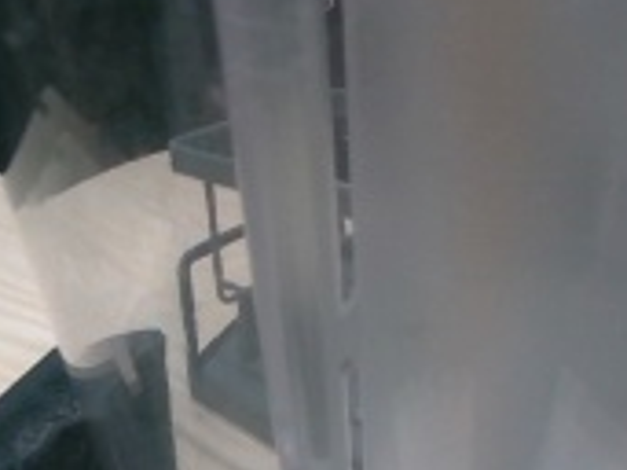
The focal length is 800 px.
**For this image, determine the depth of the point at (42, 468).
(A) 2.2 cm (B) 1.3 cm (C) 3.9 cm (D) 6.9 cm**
D

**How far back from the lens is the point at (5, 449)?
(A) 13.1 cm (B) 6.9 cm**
B

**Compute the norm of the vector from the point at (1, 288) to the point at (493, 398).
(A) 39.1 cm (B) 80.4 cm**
A

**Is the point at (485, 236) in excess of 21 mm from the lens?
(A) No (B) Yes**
B

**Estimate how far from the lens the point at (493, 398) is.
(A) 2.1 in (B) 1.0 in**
A

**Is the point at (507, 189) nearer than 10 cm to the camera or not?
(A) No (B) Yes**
B

